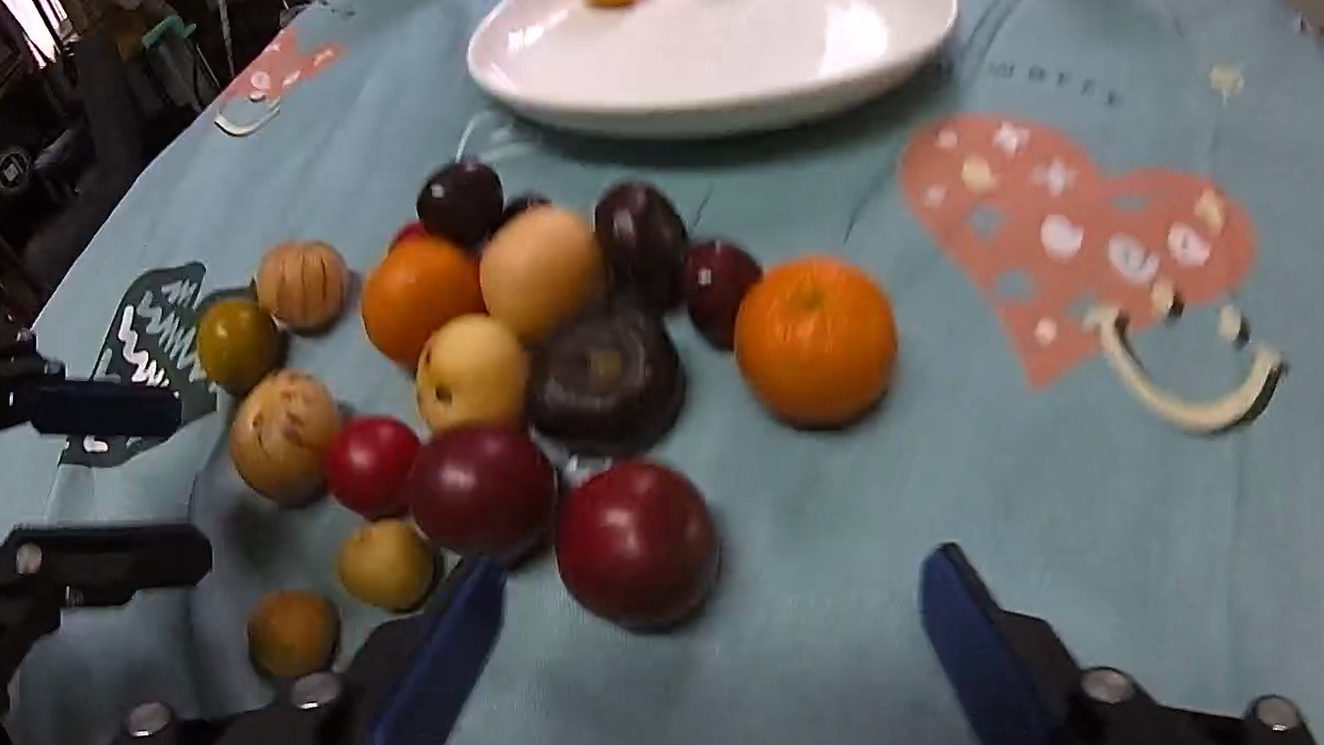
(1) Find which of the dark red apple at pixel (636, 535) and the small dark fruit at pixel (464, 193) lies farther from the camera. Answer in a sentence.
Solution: Comparing how far the dark red apple at pixel (636, 535) and the small dark fruit at pixel (464, 193) are from the camera, the farther is the small dark fruit.
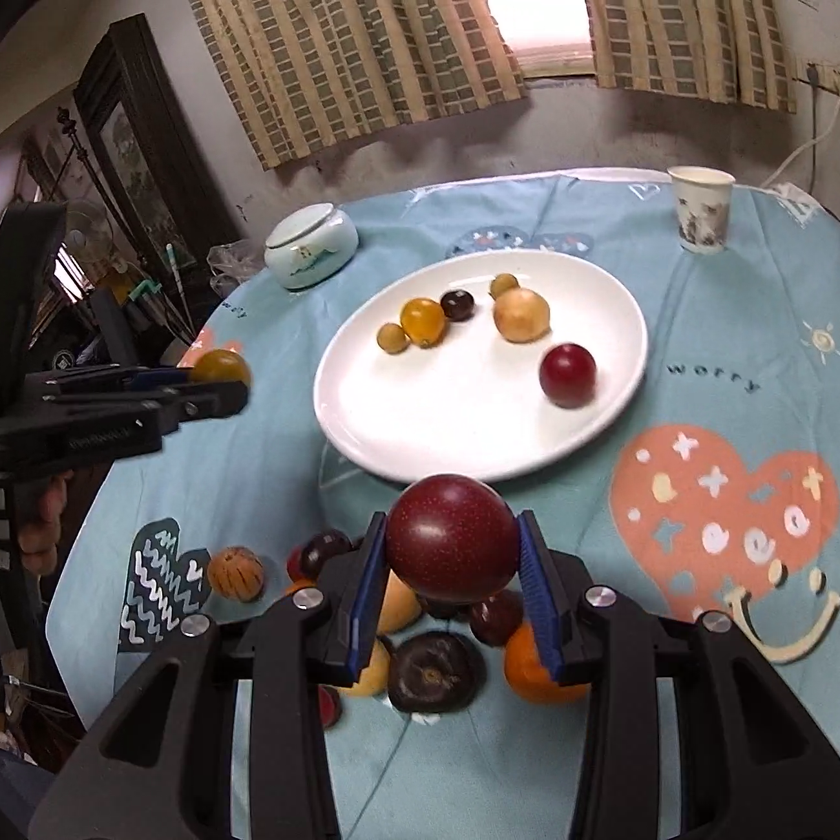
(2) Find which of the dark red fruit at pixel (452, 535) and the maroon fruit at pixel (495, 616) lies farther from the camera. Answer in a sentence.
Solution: Comparing how far the dark red fruit at pixel (452, 535) and the maroon fruit at pixel (495, 616) are from the camera, the farther is the maroon fruit.
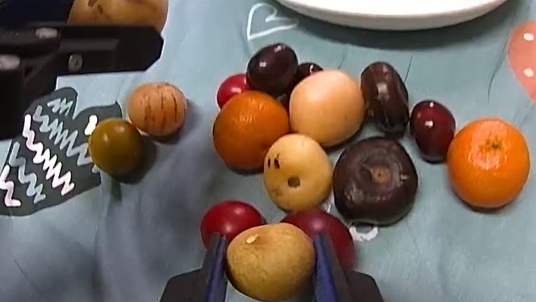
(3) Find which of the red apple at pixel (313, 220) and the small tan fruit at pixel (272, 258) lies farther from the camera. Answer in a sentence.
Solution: Comparing how far the red apple at pixel (313, 220) and the small tan fruit at pixel (272, 258) are from the camera, the farther is the red apple.
